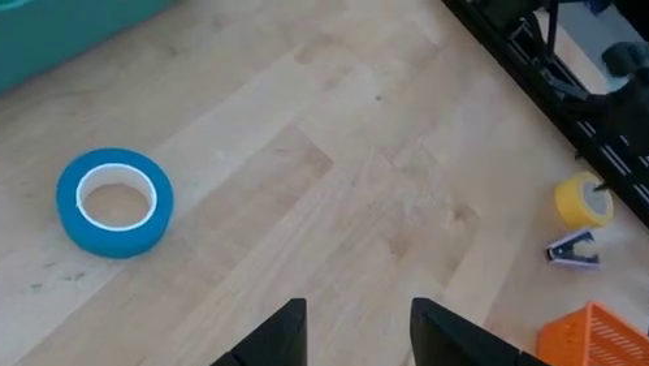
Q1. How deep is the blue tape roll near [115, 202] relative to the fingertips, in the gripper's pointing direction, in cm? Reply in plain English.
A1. The blue tape roll near [115, 202] is 15.9 centimeters ahead.

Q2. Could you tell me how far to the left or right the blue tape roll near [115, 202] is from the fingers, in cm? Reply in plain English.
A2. I'd say 13.8 centimeters to the left.

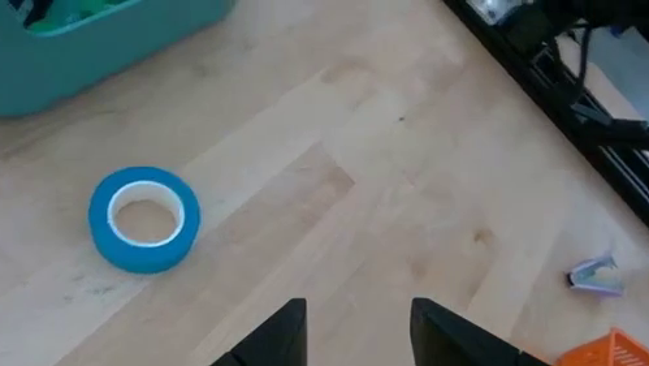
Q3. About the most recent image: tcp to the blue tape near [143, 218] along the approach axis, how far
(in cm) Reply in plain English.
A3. 16.2 centimeters more.

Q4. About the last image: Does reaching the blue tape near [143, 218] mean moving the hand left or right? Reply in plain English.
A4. Should be left.

